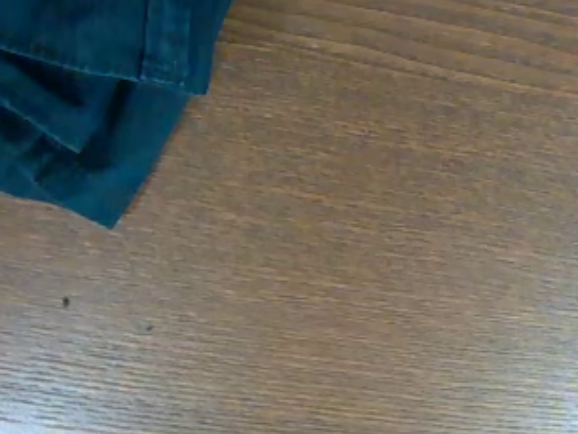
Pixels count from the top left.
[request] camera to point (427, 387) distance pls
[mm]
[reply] approx. 217 mm
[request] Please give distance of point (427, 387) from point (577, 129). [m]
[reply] approx. 0.105 m
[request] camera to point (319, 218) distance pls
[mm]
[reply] approx. 212 mm
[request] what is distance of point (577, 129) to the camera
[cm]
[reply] approx. 19.4 cm
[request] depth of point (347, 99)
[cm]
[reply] approx. 20.4 cm
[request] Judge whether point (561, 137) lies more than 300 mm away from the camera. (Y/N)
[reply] N
